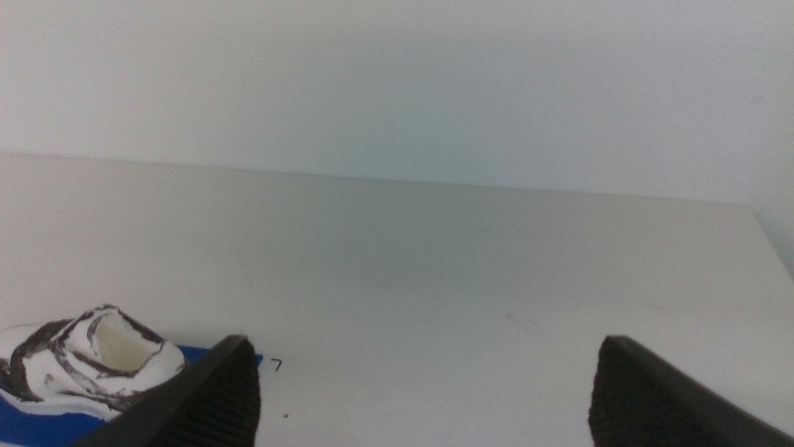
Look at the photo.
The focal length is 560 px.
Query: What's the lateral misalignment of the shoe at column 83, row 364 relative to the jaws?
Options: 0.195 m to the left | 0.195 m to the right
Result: 0.195 m to the left
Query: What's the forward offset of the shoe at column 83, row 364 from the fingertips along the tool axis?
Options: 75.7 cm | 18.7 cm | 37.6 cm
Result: 18.7 cm
